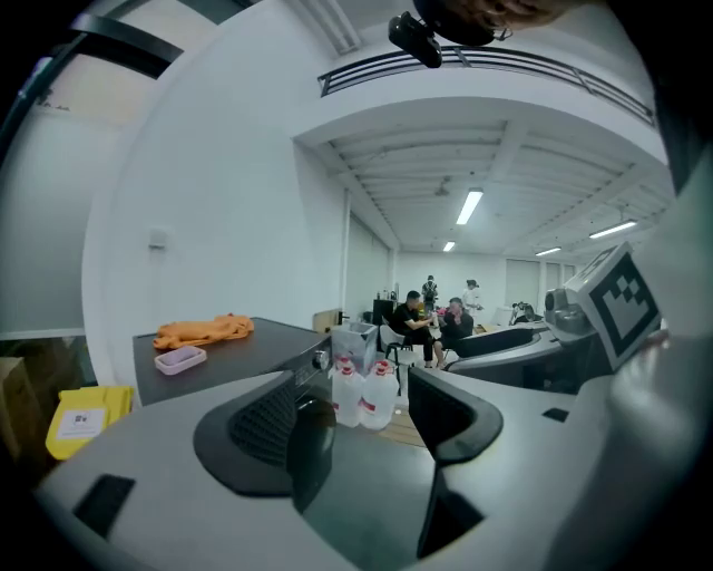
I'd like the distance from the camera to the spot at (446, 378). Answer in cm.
About 7 centimeters from the camera.
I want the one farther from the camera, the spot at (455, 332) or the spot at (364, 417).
The spot at (455, 332) is the more distant one.
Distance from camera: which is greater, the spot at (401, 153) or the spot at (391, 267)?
It would be the spot at (391, 267).
